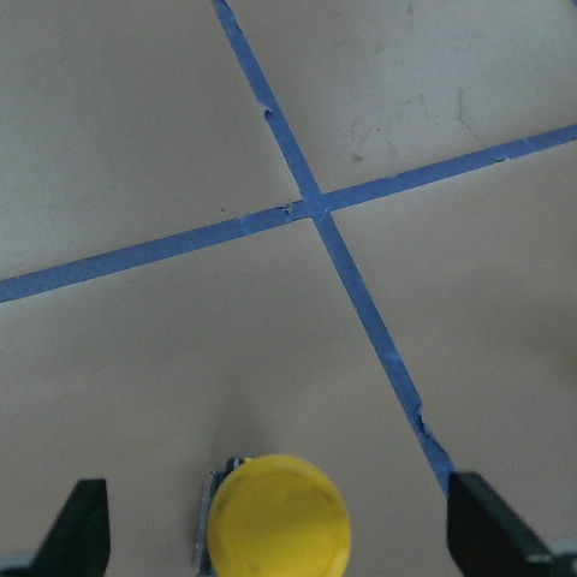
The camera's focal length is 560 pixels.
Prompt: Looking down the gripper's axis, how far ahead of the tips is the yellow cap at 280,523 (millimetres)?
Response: 10 millimetres

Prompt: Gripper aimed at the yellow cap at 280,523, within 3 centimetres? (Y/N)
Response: Y

